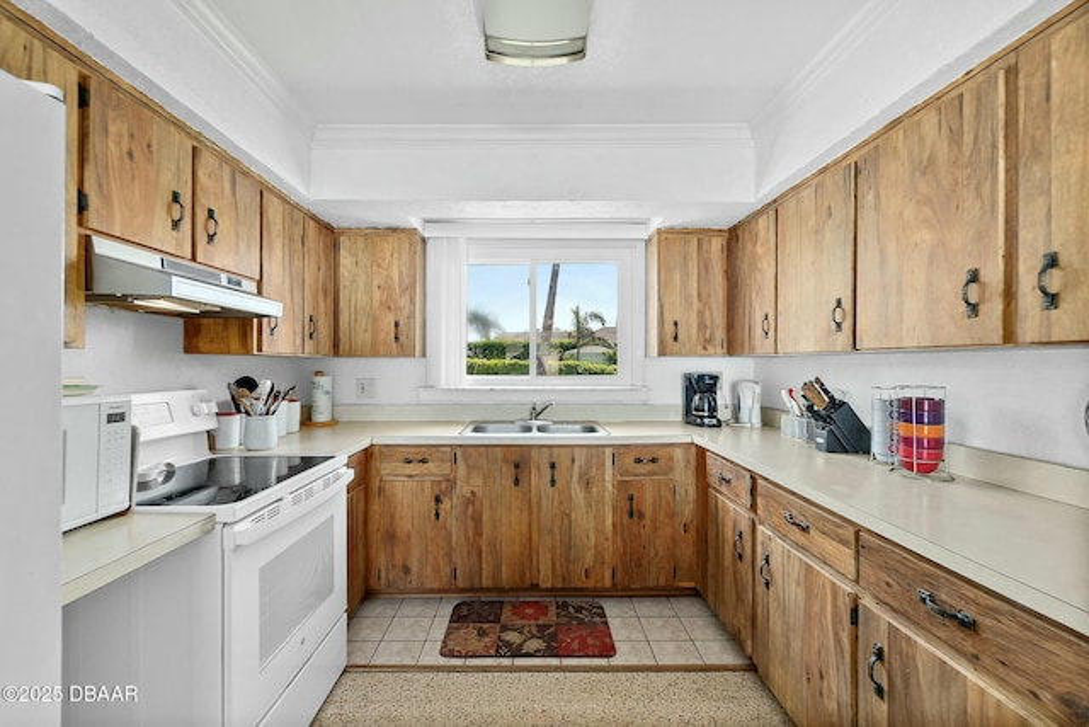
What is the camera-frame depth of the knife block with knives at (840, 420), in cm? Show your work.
Edges: (817, 377), (852, 453)
Real span across the line of sight ≈ 34.9 cm
Span in the image = √((852 − 817)² + (453 − 377)²) = 84 px
Focal length ≈ 510 px
Distance = focal length × real span / span in the image = 510 × 34.9 / 84 = 211.9 cm
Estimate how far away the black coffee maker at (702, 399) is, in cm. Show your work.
Edges: (702, 372), (702, 427)
Real span across the line of sight ≈ 32.3 cm
Span in the image = 427 − 372 = 55 px
Distance = focal length × real span / span in the image = 510 × 32.3 / 55 = 299.5 cm
